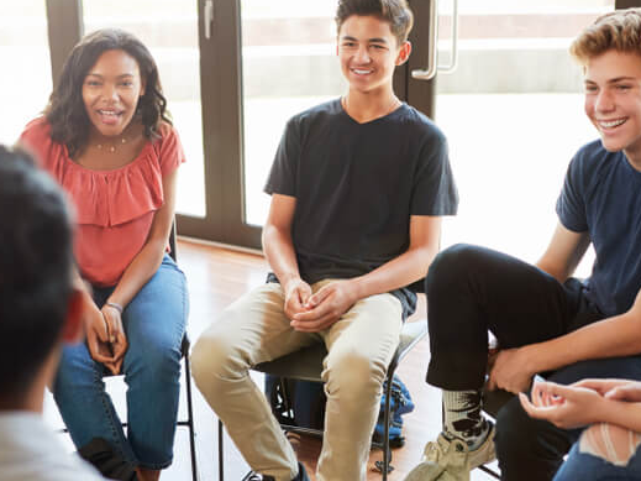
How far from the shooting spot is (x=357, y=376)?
2241 millimetres

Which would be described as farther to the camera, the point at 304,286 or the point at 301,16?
the point at 301,16

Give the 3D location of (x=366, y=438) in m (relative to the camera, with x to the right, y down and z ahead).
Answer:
(0.10, 0.44, 2.28)

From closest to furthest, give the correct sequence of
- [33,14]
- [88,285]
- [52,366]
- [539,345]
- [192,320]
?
[52,366]
[539,345]
[88,285]
[192,320]
[33,14]

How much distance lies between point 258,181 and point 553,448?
288 cm

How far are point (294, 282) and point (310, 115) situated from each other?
0.49m

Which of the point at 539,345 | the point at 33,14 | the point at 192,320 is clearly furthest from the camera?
the point at 33,14

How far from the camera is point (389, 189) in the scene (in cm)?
263

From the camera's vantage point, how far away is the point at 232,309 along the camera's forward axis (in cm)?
252

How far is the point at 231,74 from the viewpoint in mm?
4554

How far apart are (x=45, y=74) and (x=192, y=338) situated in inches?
89.6

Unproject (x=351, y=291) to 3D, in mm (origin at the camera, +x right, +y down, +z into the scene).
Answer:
(74, 122, 2466)

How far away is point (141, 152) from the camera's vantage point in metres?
2.70

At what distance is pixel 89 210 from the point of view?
2.61 m

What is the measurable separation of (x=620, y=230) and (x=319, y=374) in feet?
2.41

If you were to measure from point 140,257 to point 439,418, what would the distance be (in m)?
1.07

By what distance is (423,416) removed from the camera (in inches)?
123

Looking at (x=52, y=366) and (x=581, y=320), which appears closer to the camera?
(x=52, y=366)

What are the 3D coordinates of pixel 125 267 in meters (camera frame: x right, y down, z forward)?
(-0.50, 0.07, 2.64)

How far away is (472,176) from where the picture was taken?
424 cm

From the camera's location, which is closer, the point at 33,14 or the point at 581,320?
the point at 581,320

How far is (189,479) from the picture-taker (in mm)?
2789

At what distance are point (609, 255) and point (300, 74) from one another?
2463 mm
